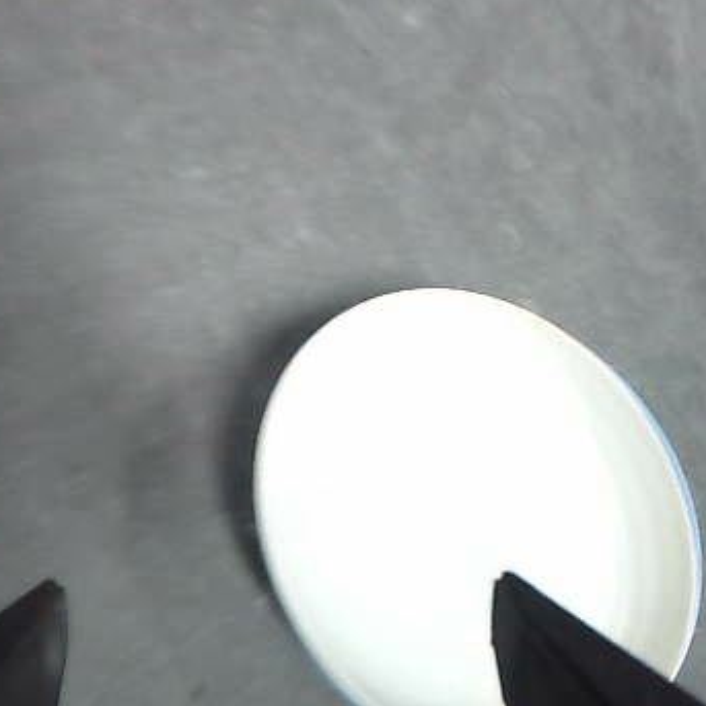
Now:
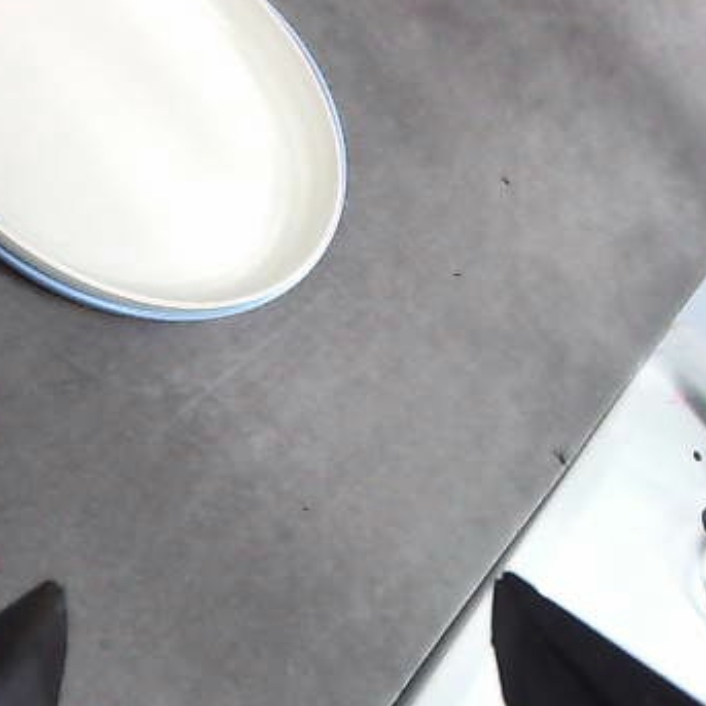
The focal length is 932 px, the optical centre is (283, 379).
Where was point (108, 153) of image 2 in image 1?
[446, 544]
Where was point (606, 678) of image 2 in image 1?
on the gripper
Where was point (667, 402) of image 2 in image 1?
out of view
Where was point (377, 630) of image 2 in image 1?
out of view
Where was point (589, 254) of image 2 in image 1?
out of view
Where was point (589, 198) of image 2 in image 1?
out of view
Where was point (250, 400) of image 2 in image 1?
out of view
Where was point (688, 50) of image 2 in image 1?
out of view
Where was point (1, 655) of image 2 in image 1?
on the gripper
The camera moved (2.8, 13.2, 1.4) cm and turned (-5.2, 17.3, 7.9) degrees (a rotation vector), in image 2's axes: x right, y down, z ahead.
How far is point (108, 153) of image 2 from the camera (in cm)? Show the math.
Same point in image 1: (446, 544)
Lens distortion: small
Without the rotation = (446, 544) rotated by (5.2, -17.3, -7.9) degrees = (178, 452)
Parallax in y = 452 - 153 = 299 px
Pixels from centre = 452 - 379 = 73 px
Depth = (focal length * move down - pixels from centre * move ahead) / parallax = (932 * 13.2 - 73 * 1.4) / 299 = (12302.4 - 102.2) / 299 = 12200.2 / 299 = 40.8 cm
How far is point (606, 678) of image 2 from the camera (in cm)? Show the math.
Same point in image 1: it moves with the camera, so can't triangulate
Depth ≈ 9.1 cm
